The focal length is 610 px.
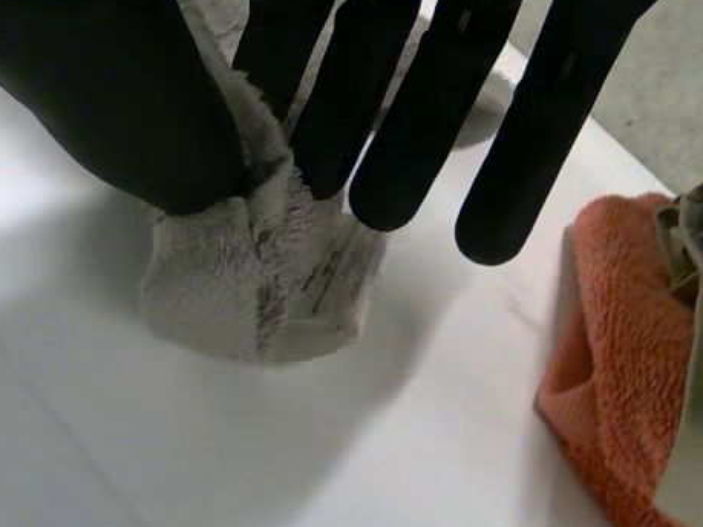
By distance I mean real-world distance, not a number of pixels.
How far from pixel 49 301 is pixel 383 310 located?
94 mm

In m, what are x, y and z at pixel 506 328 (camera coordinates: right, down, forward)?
(0.053, 0.022, 0.213)

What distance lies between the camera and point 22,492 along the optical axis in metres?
0.094

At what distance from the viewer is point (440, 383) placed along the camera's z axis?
0.569 feet

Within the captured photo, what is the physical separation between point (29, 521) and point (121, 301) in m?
0.048

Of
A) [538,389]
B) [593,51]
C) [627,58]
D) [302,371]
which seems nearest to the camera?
[593,51]

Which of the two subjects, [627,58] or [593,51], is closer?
[593,51]

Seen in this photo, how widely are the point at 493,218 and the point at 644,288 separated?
0.101 m

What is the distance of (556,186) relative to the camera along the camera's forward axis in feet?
1.137

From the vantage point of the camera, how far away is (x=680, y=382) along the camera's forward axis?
155 mm

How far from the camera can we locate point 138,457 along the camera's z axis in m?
0.109

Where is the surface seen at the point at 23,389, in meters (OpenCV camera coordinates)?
(-0.058, 0.023, 0.104)

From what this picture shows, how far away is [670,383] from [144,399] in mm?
127

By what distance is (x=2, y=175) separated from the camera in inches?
5.06

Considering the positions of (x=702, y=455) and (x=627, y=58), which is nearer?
(x=702, y=455)

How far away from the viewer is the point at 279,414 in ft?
0.439

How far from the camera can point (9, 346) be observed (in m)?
0.107
